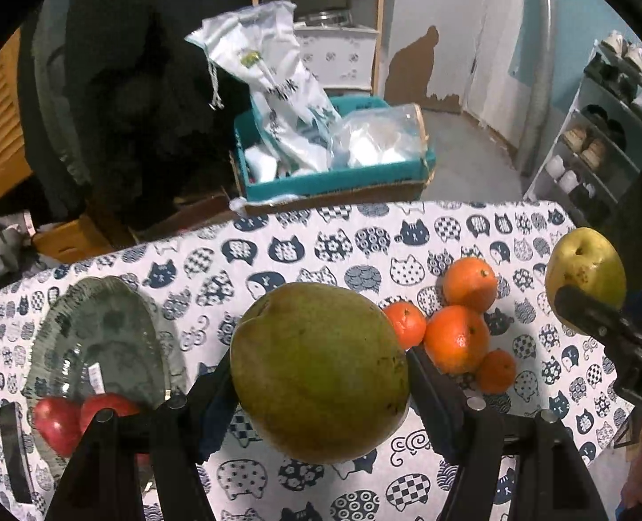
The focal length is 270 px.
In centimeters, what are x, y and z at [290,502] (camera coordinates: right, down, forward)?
(-2.4, 18.3, 14.5)

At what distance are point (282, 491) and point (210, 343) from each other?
0.14 metres

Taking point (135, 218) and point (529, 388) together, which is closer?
point (529, 388)

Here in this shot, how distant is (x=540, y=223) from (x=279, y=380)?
476 mm

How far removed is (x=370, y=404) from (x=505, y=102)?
1.83 metres

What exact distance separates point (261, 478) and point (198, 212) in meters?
0.66

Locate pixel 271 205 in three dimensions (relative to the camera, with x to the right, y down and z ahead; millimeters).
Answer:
(-78, -87, 422)

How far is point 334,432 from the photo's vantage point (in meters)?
0.07

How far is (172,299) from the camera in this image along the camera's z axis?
0.26 m

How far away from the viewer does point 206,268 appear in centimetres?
26.9

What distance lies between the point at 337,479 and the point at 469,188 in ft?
3.75

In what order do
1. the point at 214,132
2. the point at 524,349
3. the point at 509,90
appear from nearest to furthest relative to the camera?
the point at 524,349, the point at 214,132, the point at 509,90

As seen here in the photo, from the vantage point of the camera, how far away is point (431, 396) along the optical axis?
0.246ft

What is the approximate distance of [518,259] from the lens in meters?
0.32

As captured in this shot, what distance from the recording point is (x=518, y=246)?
12.74 inches

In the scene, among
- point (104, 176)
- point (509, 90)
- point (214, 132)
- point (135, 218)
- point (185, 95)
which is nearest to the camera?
point (104, 176)

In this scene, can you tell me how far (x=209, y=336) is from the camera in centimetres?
22.2

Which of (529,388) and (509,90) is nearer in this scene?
(529,388)

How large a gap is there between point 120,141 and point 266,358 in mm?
495

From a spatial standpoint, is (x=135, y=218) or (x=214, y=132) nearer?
(x=214, y=132)

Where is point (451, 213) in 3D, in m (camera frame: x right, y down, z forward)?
(0.173, -0.064, 0.329)

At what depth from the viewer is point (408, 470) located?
176 mm

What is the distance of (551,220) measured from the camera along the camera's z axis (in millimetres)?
345
